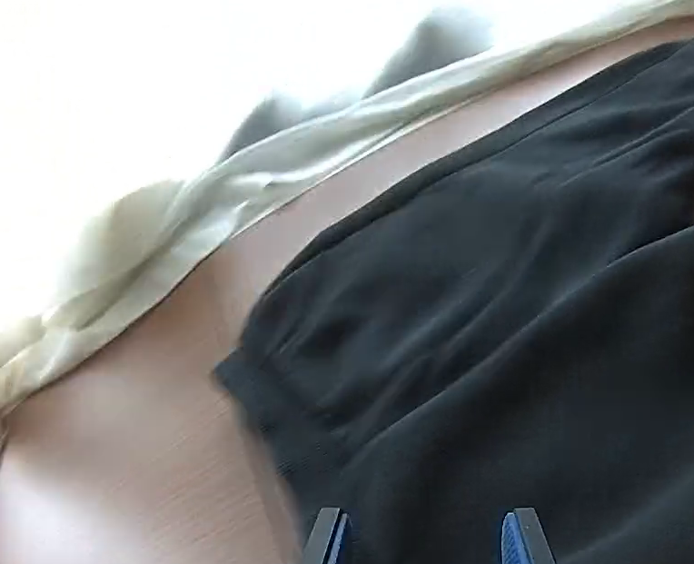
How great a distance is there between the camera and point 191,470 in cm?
30.5

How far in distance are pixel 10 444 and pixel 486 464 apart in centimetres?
46.2

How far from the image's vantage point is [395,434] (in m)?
0.220

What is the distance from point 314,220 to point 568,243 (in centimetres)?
23.9

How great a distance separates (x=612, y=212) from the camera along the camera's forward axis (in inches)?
10.57

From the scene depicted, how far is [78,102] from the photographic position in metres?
0.451

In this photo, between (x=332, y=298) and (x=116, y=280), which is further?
(x=116, y=280)

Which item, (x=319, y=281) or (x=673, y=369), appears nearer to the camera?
(x=673, y=369)

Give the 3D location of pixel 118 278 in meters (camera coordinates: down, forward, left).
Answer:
(-0.010, 0.509, 0.221)

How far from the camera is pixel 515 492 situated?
0.181 m

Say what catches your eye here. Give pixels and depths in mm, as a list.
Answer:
- brown wooden table (143, 475): 323 mm
- cream cloth (215, 202): 548 mm

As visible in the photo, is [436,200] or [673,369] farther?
[436,200]

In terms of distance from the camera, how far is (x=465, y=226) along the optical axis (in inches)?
12.96

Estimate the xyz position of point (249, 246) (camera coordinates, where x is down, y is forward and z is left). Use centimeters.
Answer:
(-3.2, 48.5, 8.6)

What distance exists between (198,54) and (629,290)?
1.449 ft

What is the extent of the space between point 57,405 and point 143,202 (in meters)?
0.197

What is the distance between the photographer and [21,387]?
1.630 ft

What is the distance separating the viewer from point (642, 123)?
345 mm
